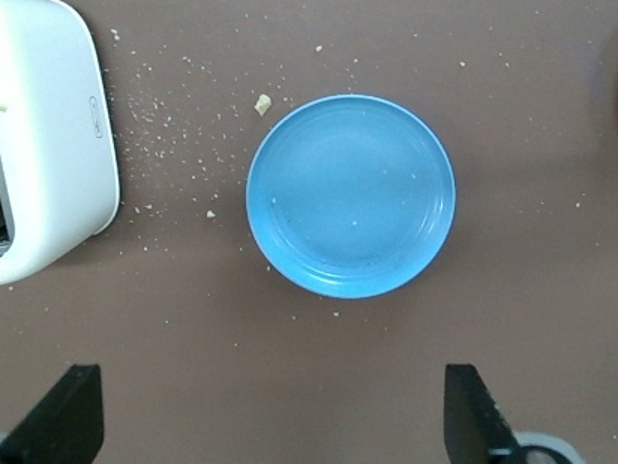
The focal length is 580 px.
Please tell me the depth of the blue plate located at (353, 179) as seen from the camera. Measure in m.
0.564 metres.

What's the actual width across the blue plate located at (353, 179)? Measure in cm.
19.5 centimetres.

